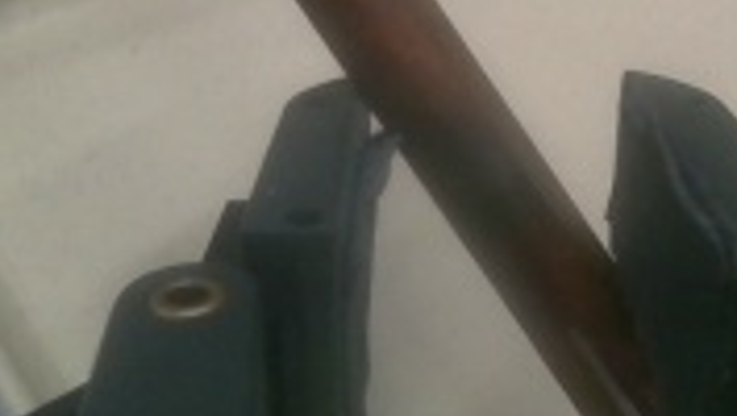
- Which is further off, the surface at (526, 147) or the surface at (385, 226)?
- It's the surface at (385, 226).
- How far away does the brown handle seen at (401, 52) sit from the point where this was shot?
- The depth is 0.087m.
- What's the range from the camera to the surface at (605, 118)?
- Looks like 0.176m.
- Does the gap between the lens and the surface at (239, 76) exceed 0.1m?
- yes
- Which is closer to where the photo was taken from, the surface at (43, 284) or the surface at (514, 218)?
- The surface at (514, 218) is in front.
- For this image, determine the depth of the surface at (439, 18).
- Its depth is about 0.089m.
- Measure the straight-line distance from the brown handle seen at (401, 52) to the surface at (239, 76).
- I'd say 0.071m.
